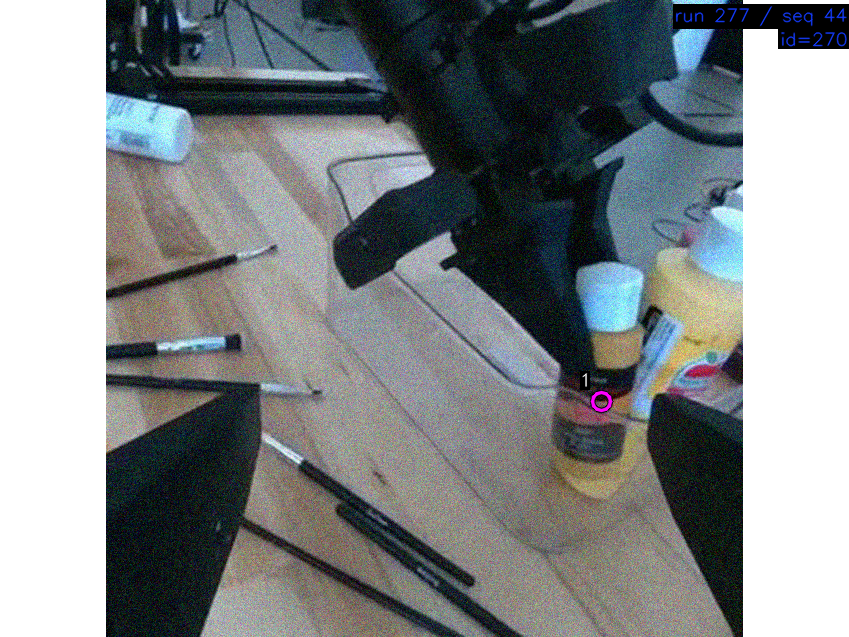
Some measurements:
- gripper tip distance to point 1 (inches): 7.1
